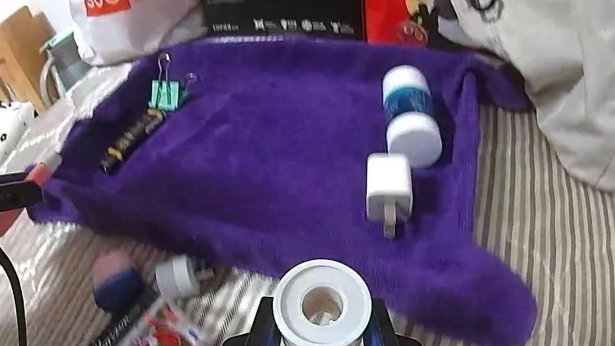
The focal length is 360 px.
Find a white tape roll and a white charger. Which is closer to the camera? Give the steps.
White tape roll: at (322, 305), depth ≈ 10.9 cm
White charger: at (387, 170), depth ≈ 20.0 cm
Depths: 10.9 < 20.0
Closer: white tape roll
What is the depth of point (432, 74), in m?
0.265
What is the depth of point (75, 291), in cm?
21.3
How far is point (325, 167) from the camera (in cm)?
24.3
